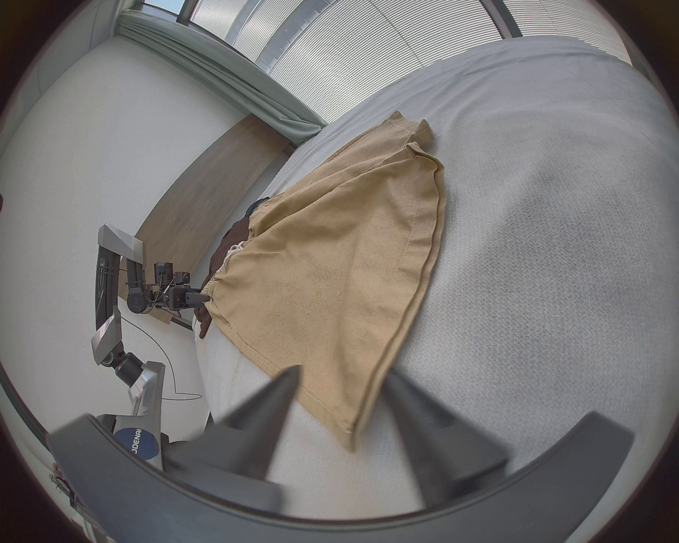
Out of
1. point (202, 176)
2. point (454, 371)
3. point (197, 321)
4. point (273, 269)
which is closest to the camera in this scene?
point (454, 371)

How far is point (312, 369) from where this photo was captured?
133 millimetres

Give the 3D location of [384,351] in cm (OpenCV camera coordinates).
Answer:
(2.6, 4.4, 9.7)

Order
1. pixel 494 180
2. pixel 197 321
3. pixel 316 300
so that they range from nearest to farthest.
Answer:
pixel 494 180 → pixel 316 300 → pixel 197 321

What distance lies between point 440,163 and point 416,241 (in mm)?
72

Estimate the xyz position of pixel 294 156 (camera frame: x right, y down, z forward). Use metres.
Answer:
(-0.275, -0.730, 1.022)

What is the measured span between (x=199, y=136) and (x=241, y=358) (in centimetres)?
141.8

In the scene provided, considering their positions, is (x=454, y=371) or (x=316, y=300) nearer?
(x=454, y=371)

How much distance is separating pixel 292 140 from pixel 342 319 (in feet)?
4.87

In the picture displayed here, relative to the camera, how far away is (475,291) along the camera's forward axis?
82 millimetres

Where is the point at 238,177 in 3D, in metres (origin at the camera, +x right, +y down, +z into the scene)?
(-0.641, -0.608, 1.013)

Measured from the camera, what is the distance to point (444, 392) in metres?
0.07

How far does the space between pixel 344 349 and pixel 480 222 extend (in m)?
0.12

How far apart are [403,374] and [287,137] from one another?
154.1 cm

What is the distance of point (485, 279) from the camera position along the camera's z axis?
0.08 m

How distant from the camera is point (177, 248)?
0.78 metres

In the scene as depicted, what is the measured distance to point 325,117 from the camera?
41.86 inches

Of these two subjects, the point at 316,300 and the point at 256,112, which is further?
the point at 256,112

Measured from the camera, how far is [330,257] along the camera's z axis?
0.19 meters

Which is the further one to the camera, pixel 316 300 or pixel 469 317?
pixel 316 300

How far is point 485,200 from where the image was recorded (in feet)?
0.32

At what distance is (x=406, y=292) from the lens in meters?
0.11
